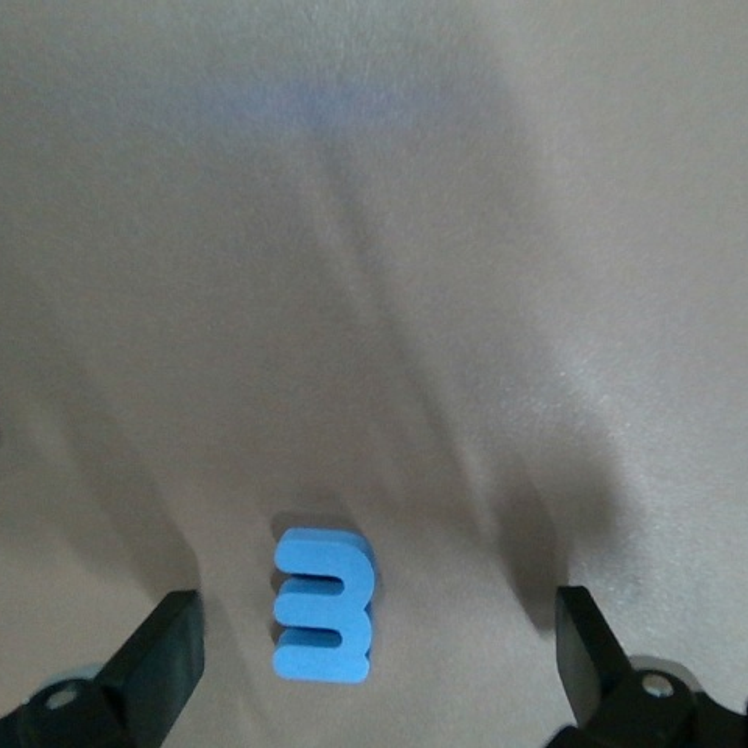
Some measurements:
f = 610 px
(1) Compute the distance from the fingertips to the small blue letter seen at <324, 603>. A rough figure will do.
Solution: Approx. 1 in
